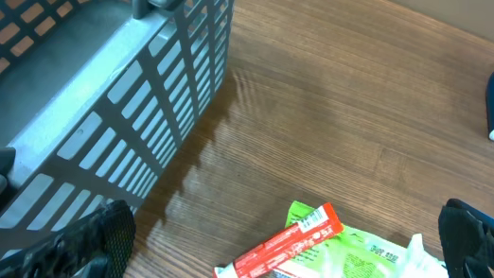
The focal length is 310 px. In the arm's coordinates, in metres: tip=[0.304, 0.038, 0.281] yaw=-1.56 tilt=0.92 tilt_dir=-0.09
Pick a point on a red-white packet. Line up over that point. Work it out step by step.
Red-white packet: at (318, 227)
Spot straight below the gripper: (255, 248)
Gap right in the image ≈ 0.067 m
Gap up in the image ≈ 0.021 m
Image right, in the arm's axes = (cos(yaw), sin(yaw)) = (cos(-1.56), sin(-1.56)) = (0.011, -1.000)
Image up, in the arm's axes = (-sin(yaw), cos(yaw)) = (1.000, 0.011)
Move = gap right × image right + gap up × image up = 0.067 × (0.011, -1.000) + 0.021 × (1.000, 0.011) = (0.022, -0.067) m
New position = tip + move = (0.304, 0.038) + (0.022, -0.067) = (0.326, -0.029) m
Length of the move = √(0.022² + (-0.067)²) = 0.071 m
Lined up before the move (within 0.02 m)? 0.071 ≥ 0.02, so no
